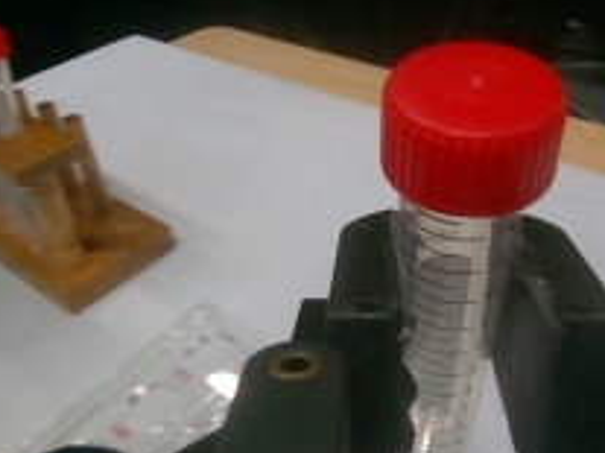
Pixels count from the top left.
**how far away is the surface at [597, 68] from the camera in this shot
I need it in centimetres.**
Approximately 186.7 cm.

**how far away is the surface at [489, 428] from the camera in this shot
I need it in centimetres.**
Approximately 24.9 cm.

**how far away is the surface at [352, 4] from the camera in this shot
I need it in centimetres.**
Approximately 165.7 cm.

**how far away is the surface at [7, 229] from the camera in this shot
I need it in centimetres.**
Approximately 37.4 cm.

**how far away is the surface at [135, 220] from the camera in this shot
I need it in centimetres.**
Approximately 37.2 cm.

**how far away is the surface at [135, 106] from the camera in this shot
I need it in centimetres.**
Approximately 52.2 cm.

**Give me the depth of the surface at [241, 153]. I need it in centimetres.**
Estimated at 44.6 cm.

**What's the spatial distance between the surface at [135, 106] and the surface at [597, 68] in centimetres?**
174.6 cm or so.

